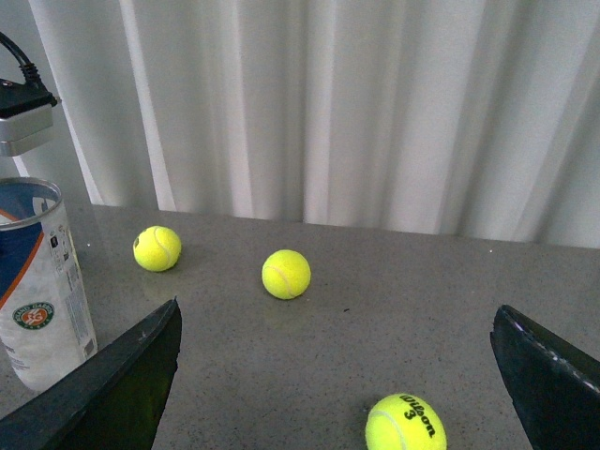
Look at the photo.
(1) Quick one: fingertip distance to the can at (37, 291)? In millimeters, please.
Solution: The gap is 310 millimeters.
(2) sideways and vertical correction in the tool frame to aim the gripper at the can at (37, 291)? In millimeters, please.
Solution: Shift 228 millimeters to the left and 130 millimeters down.
